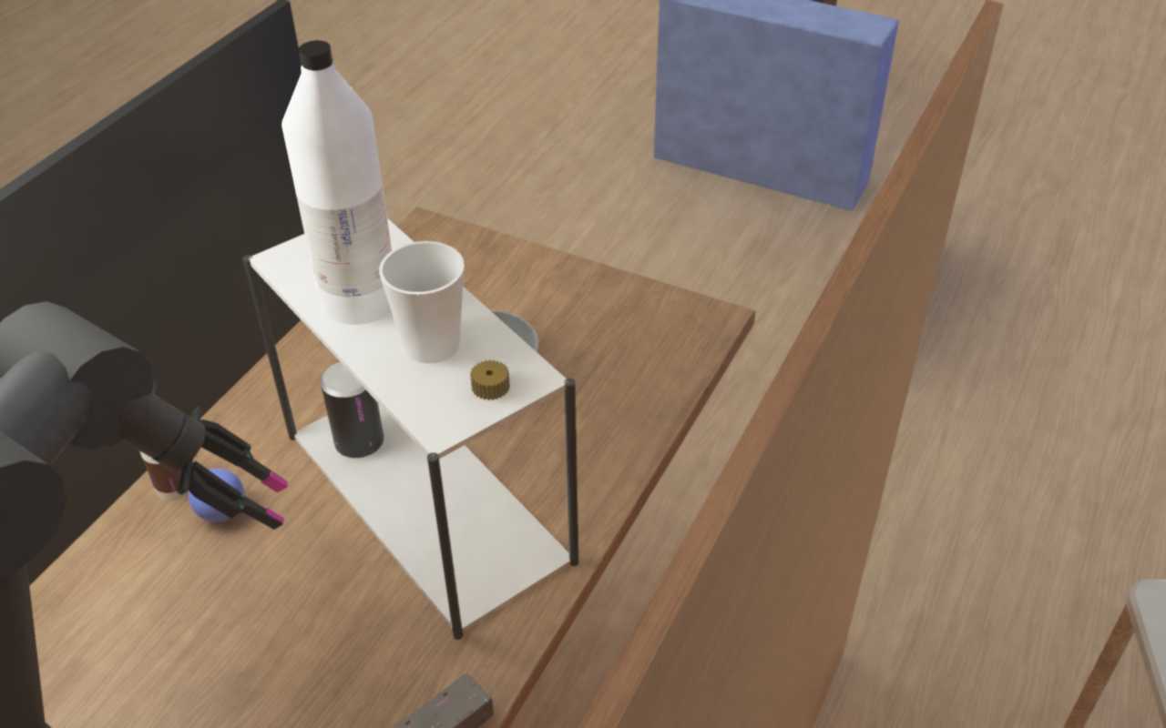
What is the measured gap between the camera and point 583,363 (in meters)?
1.716

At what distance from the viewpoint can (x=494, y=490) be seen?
1.535m

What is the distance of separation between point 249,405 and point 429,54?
2.480m

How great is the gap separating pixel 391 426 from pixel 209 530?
0.269 meters

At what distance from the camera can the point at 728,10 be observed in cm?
305.1

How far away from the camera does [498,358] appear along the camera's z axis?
1277 millimetres

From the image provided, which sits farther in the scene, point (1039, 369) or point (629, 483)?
point (1039, 369)

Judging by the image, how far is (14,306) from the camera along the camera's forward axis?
154.7cm

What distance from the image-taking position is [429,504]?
1.518 m

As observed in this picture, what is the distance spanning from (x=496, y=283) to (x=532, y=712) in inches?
32.10

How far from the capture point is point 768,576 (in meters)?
1.070

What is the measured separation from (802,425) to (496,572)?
57.5 cm

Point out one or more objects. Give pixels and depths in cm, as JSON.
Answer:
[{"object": "can", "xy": [351, 413], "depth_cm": 151.4}, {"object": "gear", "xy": [490, 379], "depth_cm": 122.4}]

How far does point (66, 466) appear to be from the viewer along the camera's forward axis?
67.87 inches

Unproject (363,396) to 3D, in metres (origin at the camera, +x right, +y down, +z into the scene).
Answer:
(-0.274, 0.040, 1.506)

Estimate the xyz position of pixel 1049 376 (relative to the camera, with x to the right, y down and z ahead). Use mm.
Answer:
(1080, 28, 2782)

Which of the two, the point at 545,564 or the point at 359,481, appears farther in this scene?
the point at 359,481

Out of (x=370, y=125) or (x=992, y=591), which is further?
(x=992, y=591)
